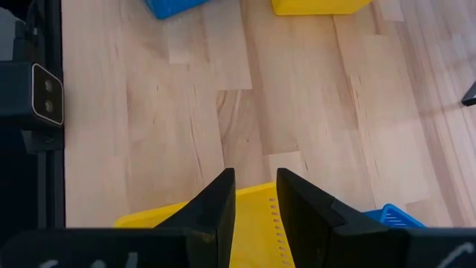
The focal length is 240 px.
How much space is there between your fingertips and the yellow basket seen at (260, 249)?
(1) 169 mm
(2) 317 mm
Answer:
1
how much do we shift the wrist sideways to center the fingers on the blue basket seen at (390, 216)
(1) 143 mm right
(2) 143 mm left
Answer:
1
